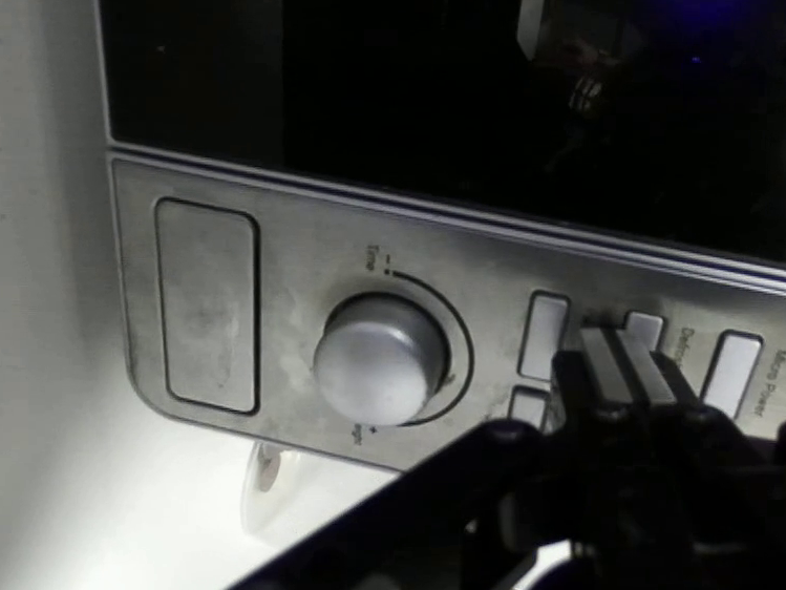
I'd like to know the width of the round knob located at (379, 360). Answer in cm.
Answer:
About 3.1 centimetres.
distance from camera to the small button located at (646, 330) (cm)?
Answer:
About 17.6 centimetres.
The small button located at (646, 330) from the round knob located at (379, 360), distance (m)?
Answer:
About 0.064 metres.
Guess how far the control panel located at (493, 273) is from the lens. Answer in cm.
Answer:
About 18.2 centimetres.
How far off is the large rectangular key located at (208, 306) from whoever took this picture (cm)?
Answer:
About 20.8 centimetres.
